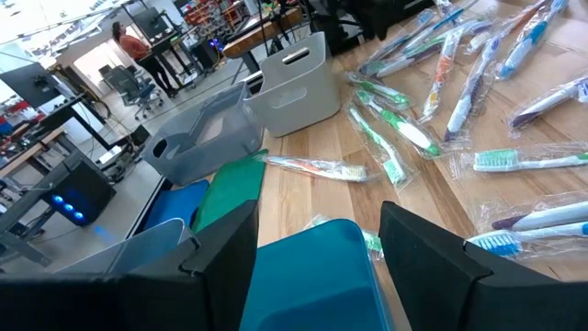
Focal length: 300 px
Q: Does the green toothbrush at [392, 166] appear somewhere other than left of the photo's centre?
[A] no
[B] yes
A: B
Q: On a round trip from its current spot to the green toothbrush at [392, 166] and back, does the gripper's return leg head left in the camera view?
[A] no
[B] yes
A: B
